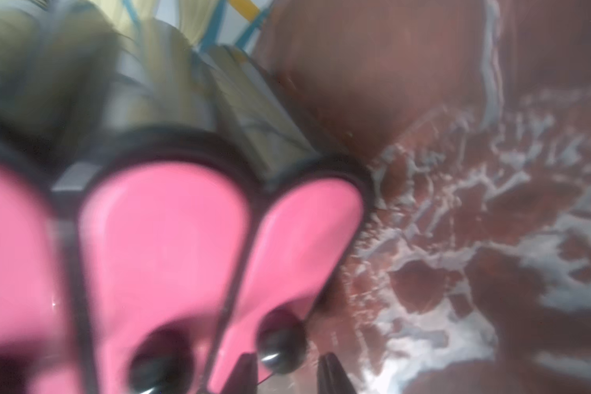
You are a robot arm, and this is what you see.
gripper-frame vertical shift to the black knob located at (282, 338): 0.029 m down.
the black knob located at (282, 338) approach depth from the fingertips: 0.035 m.
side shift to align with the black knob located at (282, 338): 0.002 m to the left.
